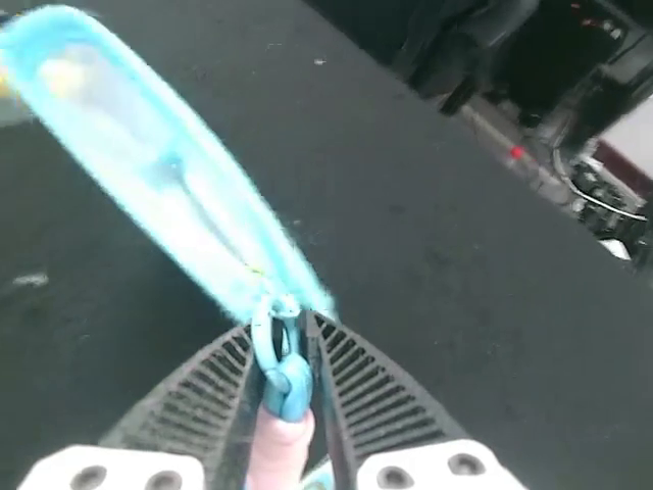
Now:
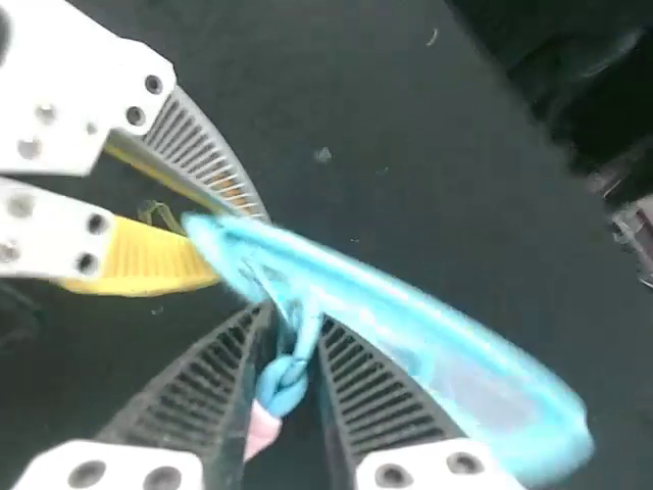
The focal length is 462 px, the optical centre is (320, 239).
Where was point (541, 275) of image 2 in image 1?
[514, 298]
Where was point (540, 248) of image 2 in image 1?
[507, 269]
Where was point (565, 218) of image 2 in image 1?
[528, 228]
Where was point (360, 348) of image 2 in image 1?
on the gripper
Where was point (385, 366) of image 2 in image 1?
on the gripper
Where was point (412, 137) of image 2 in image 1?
[346, 183]
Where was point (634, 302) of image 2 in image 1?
[621, 301]
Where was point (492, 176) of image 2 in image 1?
[440, 203]
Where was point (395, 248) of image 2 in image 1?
[348, 313]
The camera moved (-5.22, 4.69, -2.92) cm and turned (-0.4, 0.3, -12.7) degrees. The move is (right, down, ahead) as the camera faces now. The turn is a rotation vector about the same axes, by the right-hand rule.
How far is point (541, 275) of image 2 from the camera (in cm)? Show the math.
In image 1: (514, 298)
Lens distortion: small
Corrected for the turn = (514, 298) rotated by (0.4, -0.3, 12.7) degrees = (494, 335)
Parallax in y = 335 − 275 = 60 px
Pixels from centre = 335 − 239 = 96 px
Depth = (focal length × move down − pixels from centre × move ahead) / parallax = (462 × 4.69 − 96 × (-2.92)) / 60 = (2166.78 − (-280.32)) / 60 = 2447.1 / 60 = 40.8 cm
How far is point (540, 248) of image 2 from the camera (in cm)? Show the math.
In image 1: (507, 269)
Lens distortion: small
Corrected for the turn = (507, 269) rotated by (0.4, -0.3, 12.7) degrees = (493, 306)
Parallax in y = 306 − 248 = 58 px
Pixels from centre = 306 − 239 = 67 px
Depth = (focal length × move down − pixels from centre × move ahead) / parallax = (462 × 4.69 − 67 × (-2.92)) / 58 = (2166.78 − (-195.64)) / 58 = 2362.42 / 58 = 40.7 cm
